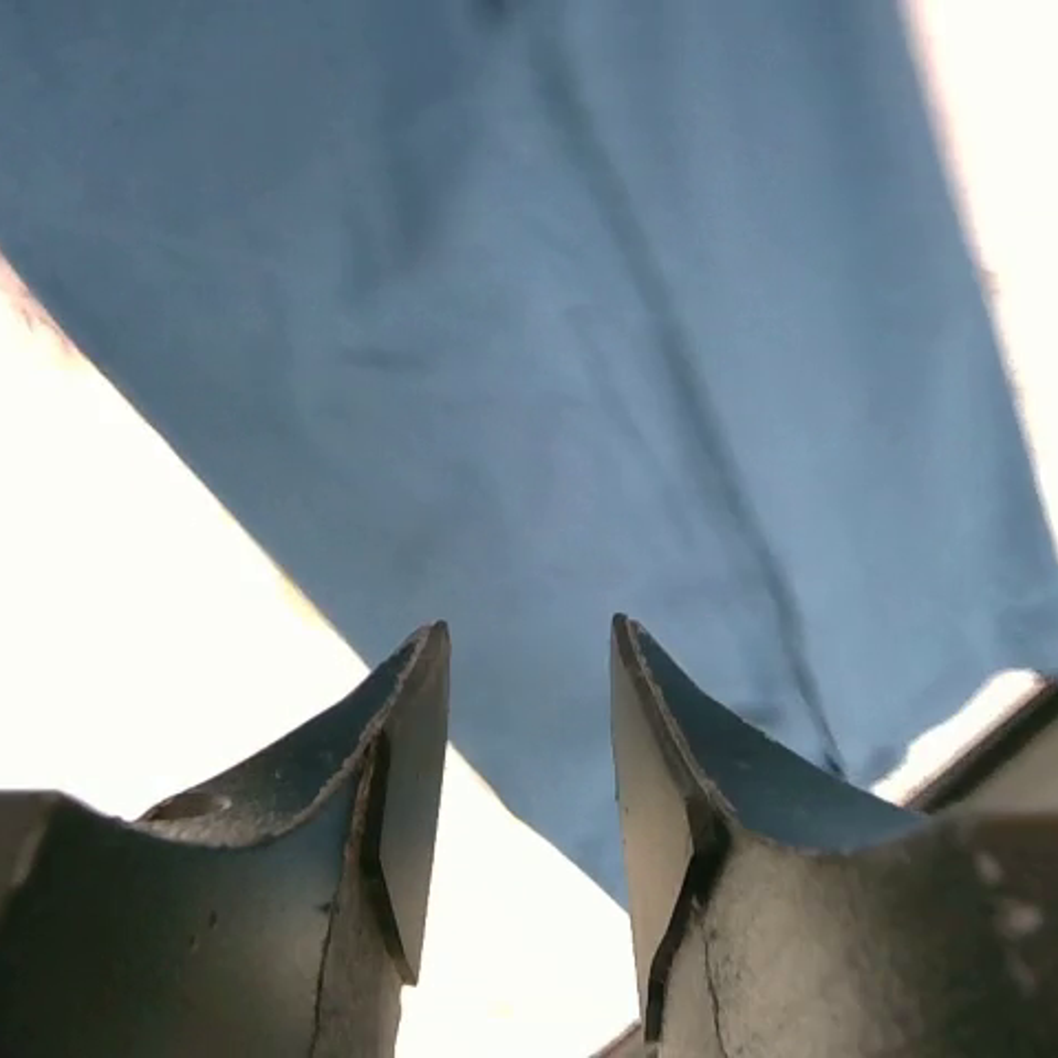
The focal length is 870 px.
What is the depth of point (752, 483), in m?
0.303
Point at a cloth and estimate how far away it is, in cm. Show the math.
Pixel: (549, 318)
Edge pixels: (188, 463), (929, 128)
Span in pixels = √((929 - 188)² + (463 - 128)²) = 813 px
Physical span ≈ 24.8 cm
Depth = focal length · physical span / span in pixels = 870 · 24.8 / 813 = 26.5 cm
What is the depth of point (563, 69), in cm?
22.4
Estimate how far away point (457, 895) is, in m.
0.334
